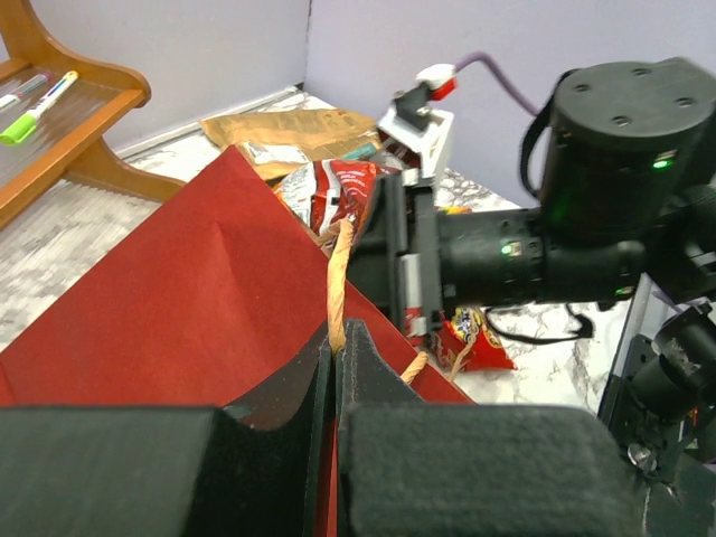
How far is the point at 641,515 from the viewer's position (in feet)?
1.317

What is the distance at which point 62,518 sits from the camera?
2.8cm

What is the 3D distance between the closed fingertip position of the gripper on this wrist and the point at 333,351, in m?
0.036

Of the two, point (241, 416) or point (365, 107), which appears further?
point (365, 107)

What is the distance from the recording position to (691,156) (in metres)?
0.189

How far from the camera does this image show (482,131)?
765mm

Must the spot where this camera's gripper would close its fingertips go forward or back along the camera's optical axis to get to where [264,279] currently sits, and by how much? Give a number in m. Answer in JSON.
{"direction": "forward", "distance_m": 0.064}

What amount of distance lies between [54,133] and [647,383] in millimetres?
671

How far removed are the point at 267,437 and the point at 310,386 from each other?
0.047 m

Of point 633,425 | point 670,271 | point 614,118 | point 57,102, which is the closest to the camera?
point 614,118

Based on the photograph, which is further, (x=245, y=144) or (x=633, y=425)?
(x=245, y=144)

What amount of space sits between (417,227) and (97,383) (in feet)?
0.585

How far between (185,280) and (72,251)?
14.60 inches

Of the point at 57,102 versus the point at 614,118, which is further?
the point at 57,102

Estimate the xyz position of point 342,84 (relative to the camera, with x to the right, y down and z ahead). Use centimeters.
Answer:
(-3.9, -38.5, 88.7)

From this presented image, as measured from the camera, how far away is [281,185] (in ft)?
1.879

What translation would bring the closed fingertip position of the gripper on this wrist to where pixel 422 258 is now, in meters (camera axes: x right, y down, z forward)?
(0.038, -0.026, 0.079)

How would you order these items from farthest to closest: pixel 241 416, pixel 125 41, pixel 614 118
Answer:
pixel 125 41, pixel 614 118, pixel 241 416

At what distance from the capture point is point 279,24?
78.8cm

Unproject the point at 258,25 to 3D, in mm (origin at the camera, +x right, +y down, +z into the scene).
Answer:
(-178, -431, 752)

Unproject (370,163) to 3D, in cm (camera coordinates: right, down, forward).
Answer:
(1.0, -12.9, 51.2)

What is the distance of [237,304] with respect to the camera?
0.707ft

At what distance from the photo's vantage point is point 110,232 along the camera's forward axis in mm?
537

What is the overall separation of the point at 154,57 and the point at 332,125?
291 mm

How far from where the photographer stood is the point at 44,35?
45.0 centimetres

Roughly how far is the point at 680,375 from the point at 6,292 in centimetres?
70.9

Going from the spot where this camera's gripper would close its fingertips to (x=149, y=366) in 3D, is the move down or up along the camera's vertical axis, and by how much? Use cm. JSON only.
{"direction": "down", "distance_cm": 2.6}
